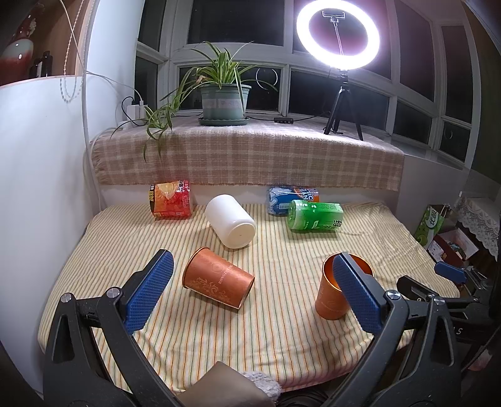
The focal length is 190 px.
Operator: Suppose wrapping paper unrolled sideways across the frame reached the orange paper cup @ (211, 276) first and the green bottle @ (305, 215) second. Which edge, right or left, did it start at?
1: right 2: left
Robot: 2
Operator: To wedge a folded napkin into the gap between the orange paper cup @ (211, 276) and the green bottle @ (305, 215), which side of the green bottle @ (305, 215) should it go against, from the camera's view: right or left?
1: left 2: right
Robot: 1
